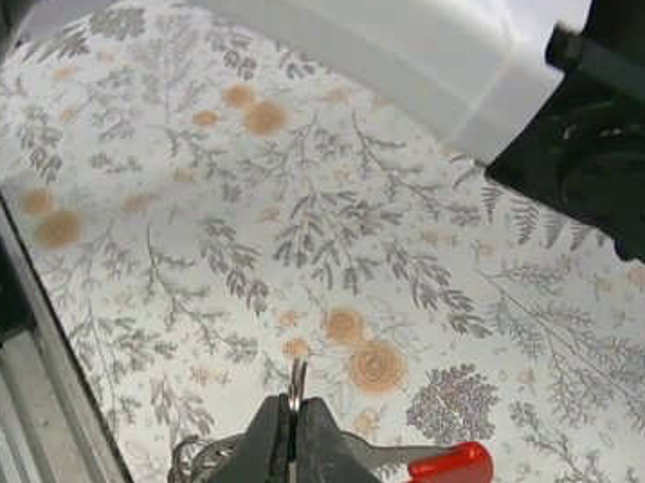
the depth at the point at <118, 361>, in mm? ~506mm
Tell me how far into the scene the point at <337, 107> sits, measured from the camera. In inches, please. ~25in
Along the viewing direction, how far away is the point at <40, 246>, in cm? ~57cm
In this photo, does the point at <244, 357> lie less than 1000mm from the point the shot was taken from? yes
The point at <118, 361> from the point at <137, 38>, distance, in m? ~0.36m
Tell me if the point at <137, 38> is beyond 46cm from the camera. yes
